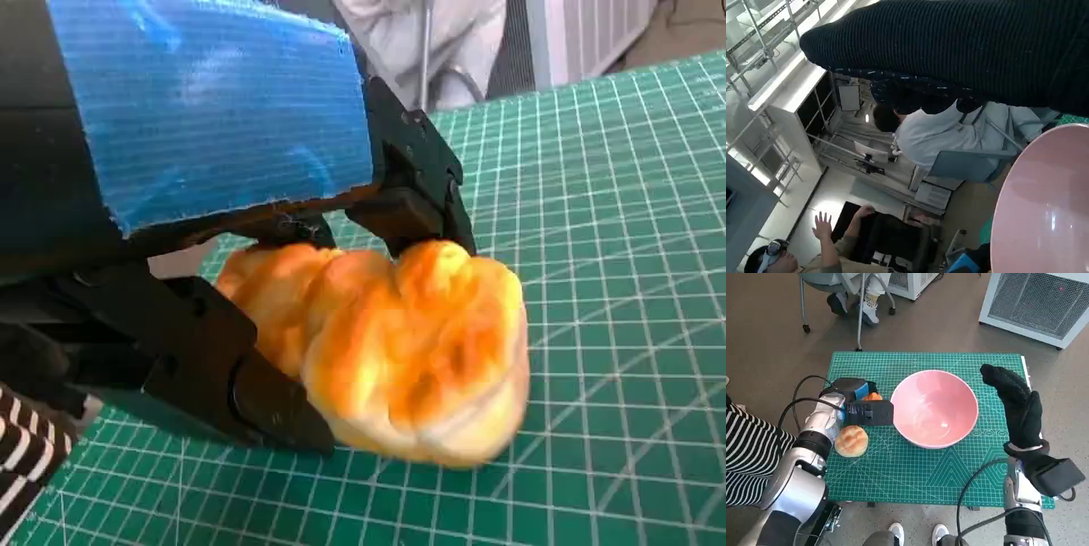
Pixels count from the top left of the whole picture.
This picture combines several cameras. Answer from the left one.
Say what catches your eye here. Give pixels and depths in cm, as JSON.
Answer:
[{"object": "golden bread roll", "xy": [396, 341], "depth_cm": 13.1}]

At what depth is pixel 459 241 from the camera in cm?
14.9

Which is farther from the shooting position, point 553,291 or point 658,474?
point 553,291

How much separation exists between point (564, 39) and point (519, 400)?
4.057 feet

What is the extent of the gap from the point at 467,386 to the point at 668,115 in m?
0.20

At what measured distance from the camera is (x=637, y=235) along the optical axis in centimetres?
18.0

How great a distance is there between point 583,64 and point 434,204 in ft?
4.35

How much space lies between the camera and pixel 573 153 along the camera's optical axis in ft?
0.76

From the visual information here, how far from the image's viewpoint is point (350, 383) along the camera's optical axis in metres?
0.12

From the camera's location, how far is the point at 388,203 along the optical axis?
0.13 m

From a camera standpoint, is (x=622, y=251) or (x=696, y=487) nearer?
(x=696, y=487)

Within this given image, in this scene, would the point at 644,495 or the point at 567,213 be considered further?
the point at 567,213

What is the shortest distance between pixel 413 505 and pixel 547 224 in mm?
134

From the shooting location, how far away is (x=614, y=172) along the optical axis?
0.696ft

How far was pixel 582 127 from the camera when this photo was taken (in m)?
0.25

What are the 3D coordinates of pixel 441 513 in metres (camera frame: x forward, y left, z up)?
(0.133, -0.024, -0.071)

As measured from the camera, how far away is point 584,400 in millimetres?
141

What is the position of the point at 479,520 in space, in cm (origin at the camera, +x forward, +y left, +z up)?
(12.8, -3.4, -7.1)
